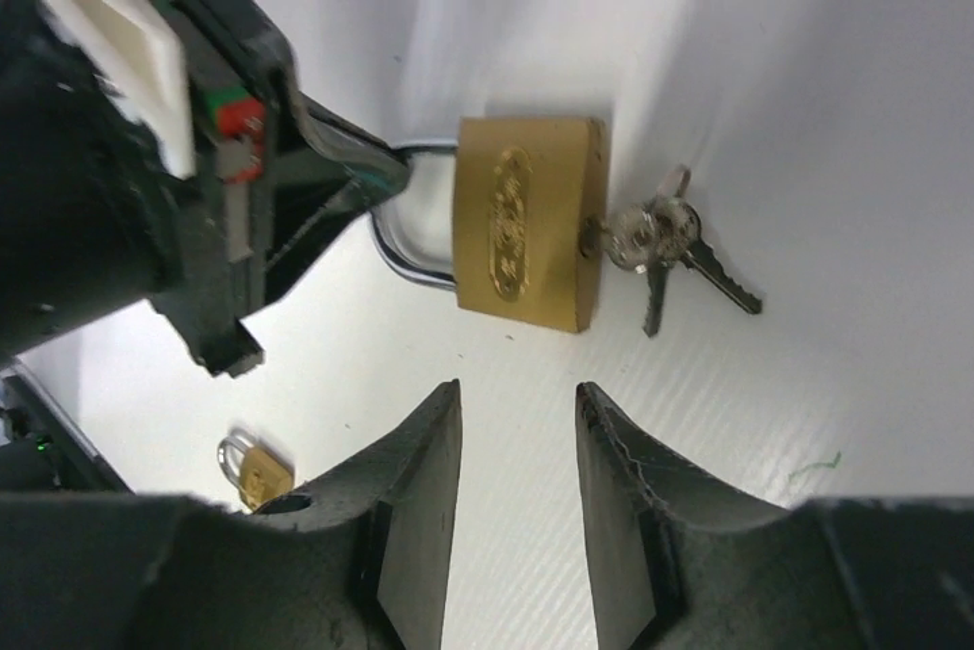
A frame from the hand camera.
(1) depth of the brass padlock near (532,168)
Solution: 17.5 cm.
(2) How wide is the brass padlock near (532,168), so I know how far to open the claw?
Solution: 4.9 cm.
